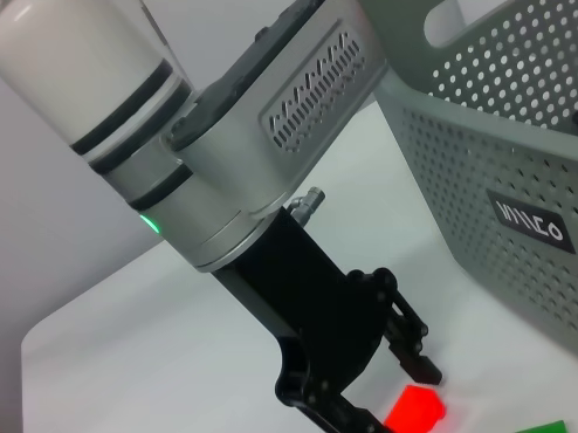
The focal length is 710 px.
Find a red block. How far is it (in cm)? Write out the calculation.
Location: (415, 412)
Endpoints: (393, 432), (436, 392)
Span in the image = √((436 − 393)² + (432 − 392)²) = 59 px
Real span ≈ 3.3 cm
Depth = focal length × real span ÷ span in the image = 710 × 3.3 ÷ 59 = 39.7 cm
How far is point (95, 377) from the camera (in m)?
0.61
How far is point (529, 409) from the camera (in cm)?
37.4
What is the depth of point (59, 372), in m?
0.65
